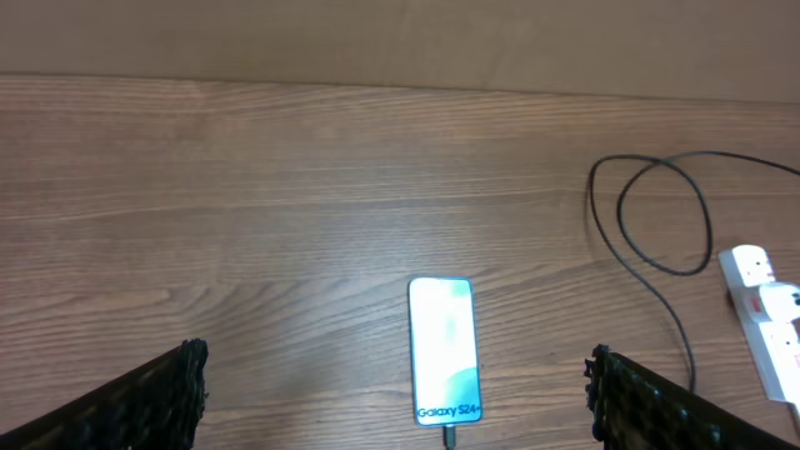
- More than 4 cm wide: is that true of the phone?
[A] No
[B] Yes
- B
- What is the real-world size of the phone at its longest?
[A] 7.7 cm
[B] 15.8 cm
- B
